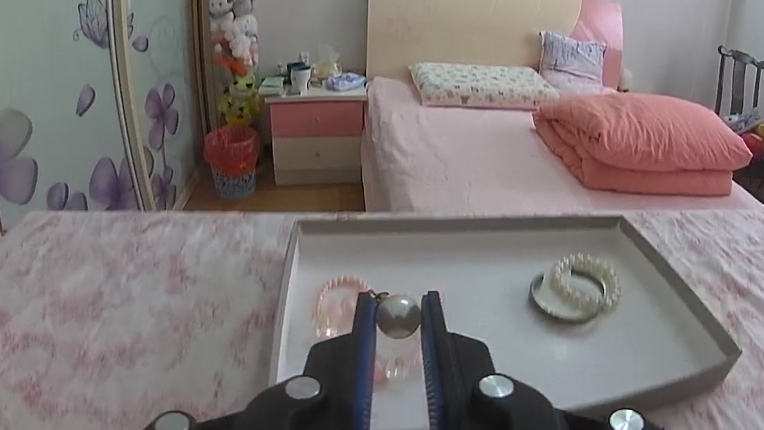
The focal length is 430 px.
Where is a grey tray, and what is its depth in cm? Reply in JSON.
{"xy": [699, 325], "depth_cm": 27.5}
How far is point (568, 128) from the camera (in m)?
1.409
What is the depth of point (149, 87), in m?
1.428
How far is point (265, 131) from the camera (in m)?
2.019
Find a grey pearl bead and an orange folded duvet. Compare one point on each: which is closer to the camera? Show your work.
Grey pearl bead: pixel (398, 313), depth ≈ 12.0 cm
Orange folded duvet: pixel (637, 151), depth ≈ 111.8 cm
Comparison: 12.0 < 111.8
Closer: grey pearl bead
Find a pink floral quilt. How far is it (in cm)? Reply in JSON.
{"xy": [87, 304], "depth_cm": 28.6}
